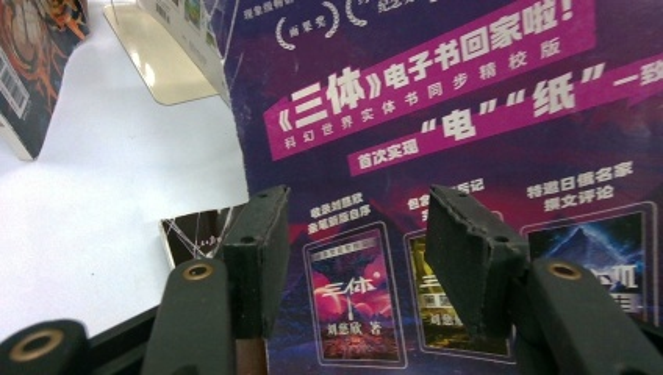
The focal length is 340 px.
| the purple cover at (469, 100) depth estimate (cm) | 13 |
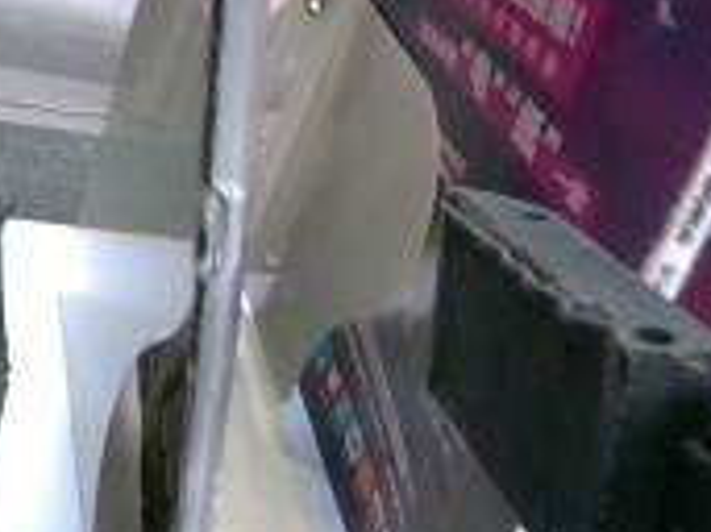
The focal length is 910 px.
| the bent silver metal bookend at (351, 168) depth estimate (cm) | 31 |
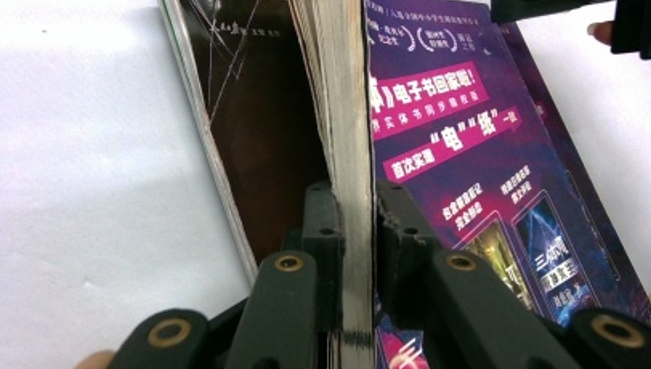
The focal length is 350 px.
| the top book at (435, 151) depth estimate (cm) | 17 |
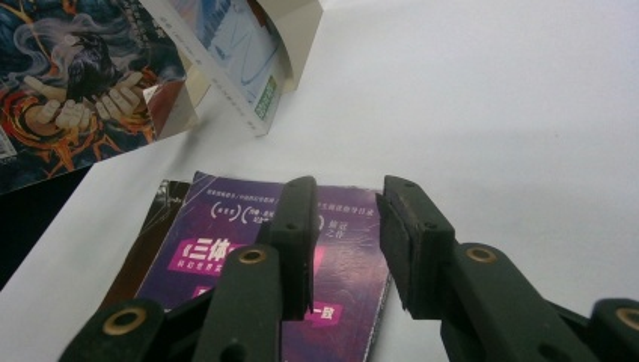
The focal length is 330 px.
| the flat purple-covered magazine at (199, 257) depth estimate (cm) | 23 |
